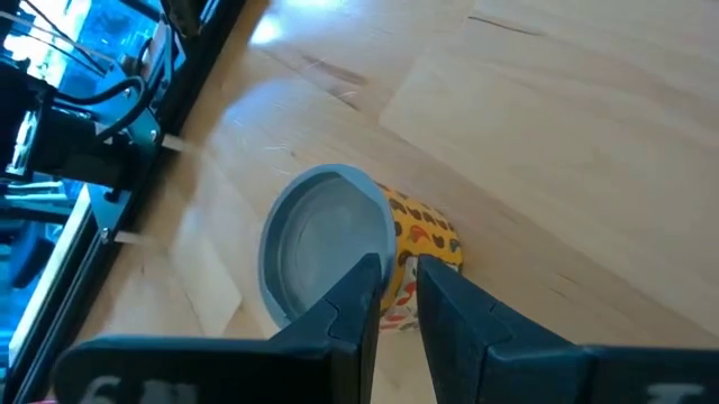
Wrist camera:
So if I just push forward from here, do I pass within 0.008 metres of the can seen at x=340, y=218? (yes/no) No
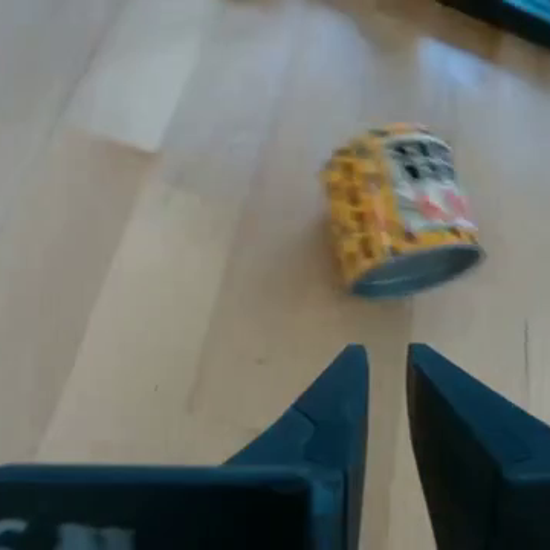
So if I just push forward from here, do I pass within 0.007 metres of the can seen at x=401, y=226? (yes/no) No
